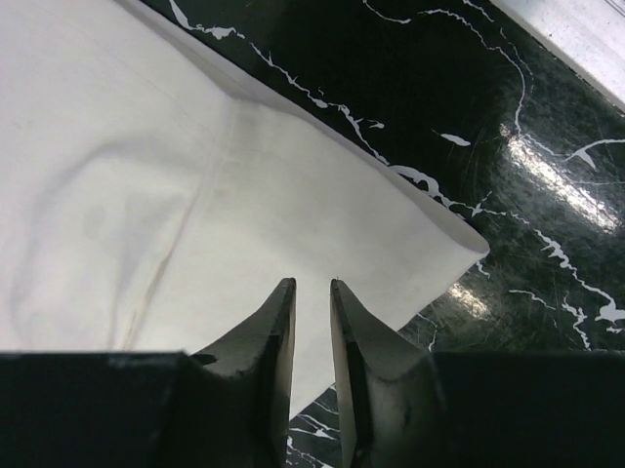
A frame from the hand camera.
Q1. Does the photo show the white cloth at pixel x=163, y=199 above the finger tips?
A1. yes

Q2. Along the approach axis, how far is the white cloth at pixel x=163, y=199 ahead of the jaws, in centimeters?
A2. 5.0 centimeters

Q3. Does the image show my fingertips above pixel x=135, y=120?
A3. no

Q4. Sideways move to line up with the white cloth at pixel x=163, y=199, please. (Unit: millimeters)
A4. left by 71 millimeters

